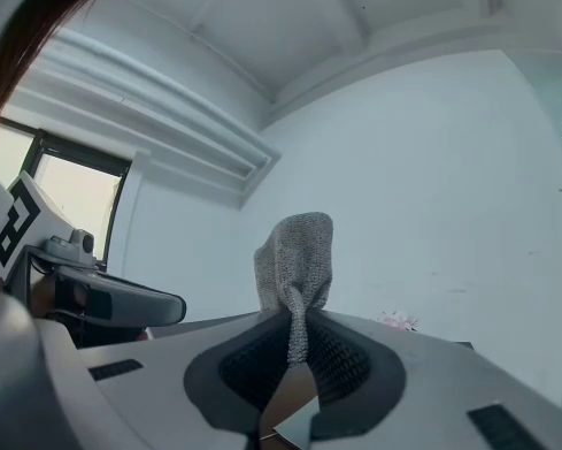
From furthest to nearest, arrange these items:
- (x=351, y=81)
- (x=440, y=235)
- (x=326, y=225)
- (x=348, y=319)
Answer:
(x=351, y=81) > (x=440, y=235) > (x=326, y=225) > (x=348, y=319)

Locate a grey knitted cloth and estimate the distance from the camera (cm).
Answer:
(298, 254), 11.9 cm

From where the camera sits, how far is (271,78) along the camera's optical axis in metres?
2.131

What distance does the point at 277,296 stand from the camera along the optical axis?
0.116m

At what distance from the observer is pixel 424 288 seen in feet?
2.126

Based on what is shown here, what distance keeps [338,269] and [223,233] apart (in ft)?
3.745

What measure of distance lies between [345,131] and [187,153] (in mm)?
1359

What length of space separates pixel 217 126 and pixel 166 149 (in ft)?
1.663

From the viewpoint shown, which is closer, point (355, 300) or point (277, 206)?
point (355, 300)

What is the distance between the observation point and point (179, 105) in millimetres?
1041

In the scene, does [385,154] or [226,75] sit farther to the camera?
[226,75]

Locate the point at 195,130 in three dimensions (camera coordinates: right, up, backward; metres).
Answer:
(-0.708, 0.764, -1.262)

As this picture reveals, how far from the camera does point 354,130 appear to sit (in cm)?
111.4

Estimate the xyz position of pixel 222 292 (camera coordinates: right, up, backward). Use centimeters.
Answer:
(-53.6, -61.2, -149.8)

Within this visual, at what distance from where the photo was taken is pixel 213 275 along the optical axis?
1.478 meters

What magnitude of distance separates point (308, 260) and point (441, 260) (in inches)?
35.68

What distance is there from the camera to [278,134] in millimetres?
1740

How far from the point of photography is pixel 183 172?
1.448 m
